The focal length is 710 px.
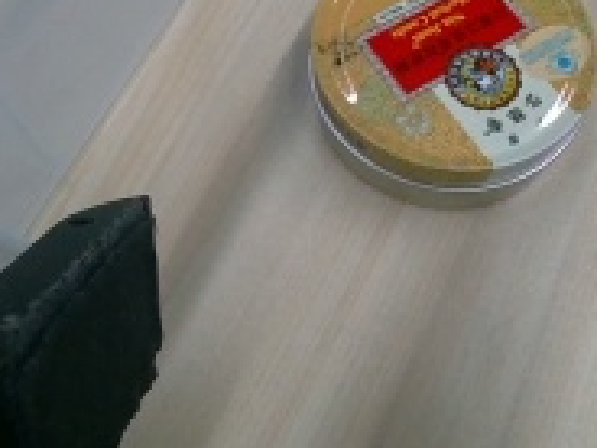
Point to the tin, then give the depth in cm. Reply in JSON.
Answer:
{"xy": [455, 60], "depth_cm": 16.5}

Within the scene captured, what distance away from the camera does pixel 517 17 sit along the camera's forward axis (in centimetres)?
16.8

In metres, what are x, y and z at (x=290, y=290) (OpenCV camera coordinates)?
(-0.002, 0.016, 0.172)

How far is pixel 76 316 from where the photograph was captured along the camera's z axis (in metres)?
0.076

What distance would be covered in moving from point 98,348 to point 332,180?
10.8 centimetres

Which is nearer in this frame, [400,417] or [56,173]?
[400,417]

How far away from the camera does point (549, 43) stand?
0.165 m

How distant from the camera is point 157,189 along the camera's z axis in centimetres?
18.3

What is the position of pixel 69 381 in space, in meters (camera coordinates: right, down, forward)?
(-0.023, 0.016, 0.075)

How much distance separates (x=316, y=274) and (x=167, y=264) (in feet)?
0.120

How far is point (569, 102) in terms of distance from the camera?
0.159 metres

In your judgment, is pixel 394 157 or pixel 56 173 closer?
pixel 394 157

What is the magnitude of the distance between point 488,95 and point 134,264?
102 mm

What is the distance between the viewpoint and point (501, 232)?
174 millimetres

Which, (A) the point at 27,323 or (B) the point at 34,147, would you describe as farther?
(B) the point at 34,147

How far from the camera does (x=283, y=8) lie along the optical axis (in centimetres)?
20.1

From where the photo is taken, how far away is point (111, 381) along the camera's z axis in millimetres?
84

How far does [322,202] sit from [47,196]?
0.069m
